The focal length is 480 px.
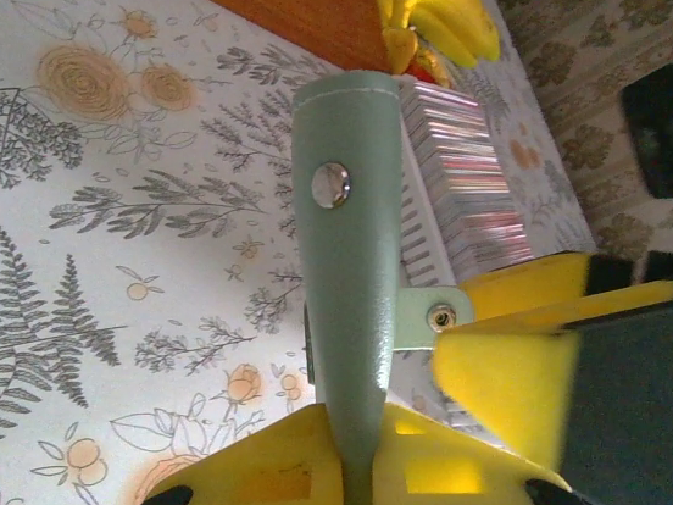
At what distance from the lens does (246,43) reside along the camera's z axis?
311 mm

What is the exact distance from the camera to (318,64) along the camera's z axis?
35.4 centimetres

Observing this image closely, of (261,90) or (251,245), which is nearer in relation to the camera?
(251,245)

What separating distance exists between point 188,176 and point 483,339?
184 mm

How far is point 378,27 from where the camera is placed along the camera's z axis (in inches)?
15.61

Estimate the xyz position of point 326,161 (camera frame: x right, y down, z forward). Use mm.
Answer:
(-1, -13, 69)

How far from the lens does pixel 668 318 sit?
0.097m

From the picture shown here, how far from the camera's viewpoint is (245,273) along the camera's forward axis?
0.822 feet

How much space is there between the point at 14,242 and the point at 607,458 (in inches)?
8.24

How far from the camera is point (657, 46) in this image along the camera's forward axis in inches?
23.88

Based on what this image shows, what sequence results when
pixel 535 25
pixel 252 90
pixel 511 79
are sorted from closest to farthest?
pixel 252 90
pixel 511 79
pixel 535 25

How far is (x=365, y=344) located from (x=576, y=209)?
637 millimetres

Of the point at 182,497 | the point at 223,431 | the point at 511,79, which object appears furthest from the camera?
the point at 511,79

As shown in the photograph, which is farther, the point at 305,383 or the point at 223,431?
the point at 305,383

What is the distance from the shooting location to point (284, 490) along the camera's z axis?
72mm

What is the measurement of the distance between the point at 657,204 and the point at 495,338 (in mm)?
641

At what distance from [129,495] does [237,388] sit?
2.42 inches

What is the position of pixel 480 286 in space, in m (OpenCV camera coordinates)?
(0.053, 0.012, 0.174)

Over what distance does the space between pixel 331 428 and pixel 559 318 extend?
2.67 inches

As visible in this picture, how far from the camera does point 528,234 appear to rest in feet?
1.623

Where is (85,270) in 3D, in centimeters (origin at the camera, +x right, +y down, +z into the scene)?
(-10.4, 0.7, 20.0)

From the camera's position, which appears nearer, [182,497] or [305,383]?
[182,497]

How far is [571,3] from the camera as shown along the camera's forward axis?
0.681 metres
